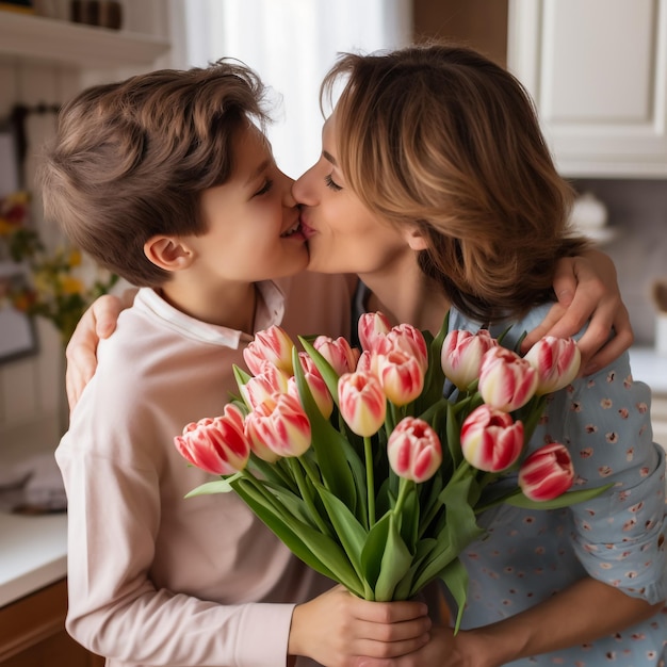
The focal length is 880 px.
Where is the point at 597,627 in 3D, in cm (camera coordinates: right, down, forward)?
(33, 36, 109)

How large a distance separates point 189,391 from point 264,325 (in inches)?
7.6

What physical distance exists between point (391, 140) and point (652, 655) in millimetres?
778

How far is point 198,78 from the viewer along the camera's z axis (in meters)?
1.13

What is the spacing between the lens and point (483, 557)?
4.11 ft

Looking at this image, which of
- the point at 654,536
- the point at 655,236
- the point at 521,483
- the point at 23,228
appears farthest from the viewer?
the point at 655,236

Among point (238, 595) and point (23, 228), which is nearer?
point (238, 595)

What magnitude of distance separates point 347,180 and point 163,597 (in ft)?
1.85

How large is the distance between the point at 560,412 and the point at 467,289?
0.21 metres

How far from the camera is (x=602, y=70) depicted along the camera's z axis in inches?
98.5

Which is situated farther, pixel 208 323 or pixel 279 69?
pixel 279 69

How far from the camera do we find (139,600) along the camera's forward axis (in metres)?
1.07

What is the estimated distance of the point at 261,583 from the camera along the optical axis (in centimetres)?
117

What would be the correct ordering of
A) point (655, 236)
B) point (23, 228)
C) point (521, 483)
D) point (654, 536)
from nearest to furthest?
point (521, 483)
point (654, 536)
point (23, 228)
point (655, 236)

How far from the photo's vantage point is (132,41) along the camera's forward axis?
2061 millimetres

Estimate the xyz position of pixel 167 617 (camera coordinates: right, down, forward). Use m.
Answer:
(-0.20, 0.34, 1.05)

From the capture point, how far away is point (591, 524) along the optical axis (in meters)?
1.08

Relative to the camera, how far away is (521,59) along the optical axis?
8.38 ft

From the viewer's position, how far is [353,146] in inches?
41.9

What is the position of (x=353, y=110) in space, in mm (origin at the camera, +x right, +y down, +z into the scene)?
(24, -274, 1079)

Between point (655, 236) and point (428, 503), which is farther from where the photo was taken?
point (655, 236)

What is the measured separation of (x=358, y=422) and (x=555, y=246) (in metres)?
0.53

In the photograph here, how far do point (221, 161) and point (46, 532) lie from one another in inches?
37.2
